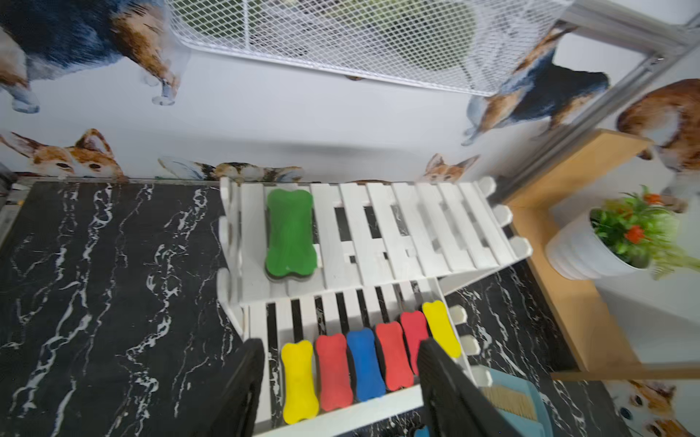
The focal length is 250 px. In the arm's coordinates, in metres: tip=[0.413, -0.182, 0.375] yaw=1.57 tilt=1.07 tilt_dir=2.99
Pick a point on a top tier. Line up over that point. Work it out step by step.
Top tier: pixel (395, 232)
Spot straight below the gripper: (290, 374)
Offset right in the picture ≈ 0.076 m
Offset up in the picture ≈ 0.105 m
Picture right, in the arm's axes = (cos(yaw), sin(yaw)) = (cos(1.57), sin(1.57)) = (0.001, 1.000)
Picture up, in the arm's axes = (-sin(yaw), cos(yaw)) = (-1.000, 0.001)
Move = offset right × picture right + offset up × picture up = 0.076 × (0.001, 1.000) + 0.105 × (-1.000, 0.001) = (-0.105, 0.076) m
Goal = tip + move = (0.413, -0.182) + (-0.105, 0.076) = (0.308, -0.106) m
Distance to move = √((-0.105)² + 0.076²) = 0.130 m
Lined up to begin with (within 0.02 m)? 0.130 ≥ 0.02, so no
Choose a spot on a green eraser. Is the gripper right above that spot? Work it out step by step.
Green eraser: pixel (290, 258)
Spot straight below the gripper: (290, 374)
Offset right in the picture ≈ -0.020 m
Offset up in the picture ≈ 0.062 m
Picture right, in the arm's axes = (cos(yaw), sin(yaw)) = (cos(1.57), sin(1.57)) = (0.001, 1.000)
Picture up, in the arm's axes = (-sin(yaw), cos(yaw)) = (-1.000, 0.001)
Move = offset right × picture right + offset up × picture up = -0.020 × (0.001, 1.000) + 0.062 × (-1.000, 0.001) = (-0.062, -0.020) m
Goal = tip + move = (0.413, -0.182) + (-0.062, -0.020) = (0.351, -0.202) m
Distance to move = √((-0.062)² + (-0.020)²) = 0.065 m
Lined up (within 0.02 m)? 0.065 ≥ 0.02, so no
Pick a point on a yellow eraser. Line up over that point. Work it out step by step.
Yellow eraser: pixel (297, 352)
Spot straight below the gripper: (290, 374)
Offset right in the picture ≈ 0.006 m
Offset up in the picture ≈ 0.020 m
Picture right, in the arm's axes = (cos(yaw), sin(yaw)) = (cos(1.57), sin(1.57)) = (0.001, 1.000)
Picture up, in the arm's axes = (-sin(yaw), cos(yaw)) = (-1.000, 0.001)
Move = offset right × picture right + offset up × picture up = 0.006 × (0.001, 1.000) + 0.020 × (-1.000, 0.001) = (-0.020, 0.006) m
Goal = tip + move = (0.413, -0.182) + (-0.020, 0.006) = (0.393, -0.176) m
Distance to move = √((-0.020)² + 0.006²) = 0.021 m
Lined up to begin with (within 0.02 m)? 0.021 ≥ 0.02, so no
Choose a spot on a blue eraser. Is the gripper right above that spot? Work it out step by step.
Blue eraser: pixel (370, 387)
Spot straight below the gripper: (290, 374)
Offset right in the picture ≈ 0.091 m
Offset up in the picture ≈ -0.012 m
Picture right, in the arm's axes = (cos(yaw), sin(yaw)) = (cos(1.57), sin(1.57)) = (0.001, 1.000)
Picture up, in the arm's axes = (-sin(yaw), cos(yaw)) = (-1.000, 0.001)
Move = offset right × picture right + offset up × picture up = 0.091 × (0.001, 1.000) + (-0.012) × (-1.000, 0.001) = (0.012, 0.091) m
Goal = tip + move = (0.413, -0.182) + (0.012, 0.091) = (0.425, -0.091) m
Distance to move = √(0.012² + 0.091²) = 0.092 m
Lined up (within 0.02 m)? 0.092 ≥ 0.02, so no
